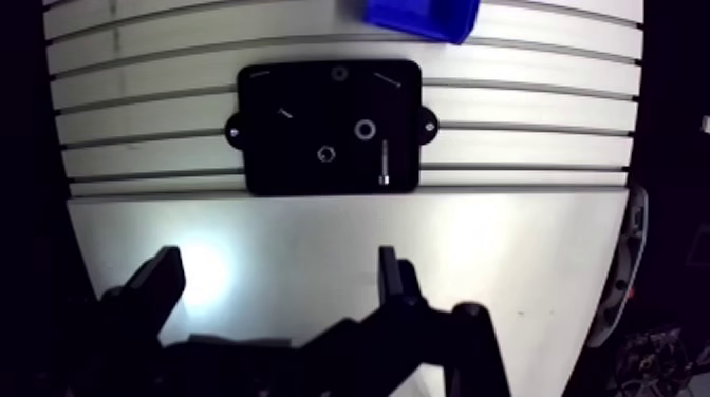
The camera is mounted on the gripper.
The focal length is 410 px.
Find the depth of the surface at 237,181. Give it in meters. 0.480 meters.
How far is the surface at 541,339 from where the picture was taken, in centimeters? 56.2 centimeters.
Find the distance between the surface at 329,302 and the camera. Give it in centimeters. 53.3 centimeters.
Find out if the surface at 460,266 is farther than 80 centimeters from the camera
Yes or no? No.
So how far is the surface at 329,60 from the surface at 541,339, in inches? 20.0 inches.
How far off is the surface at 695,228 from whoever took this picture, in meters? 1.572 meters.
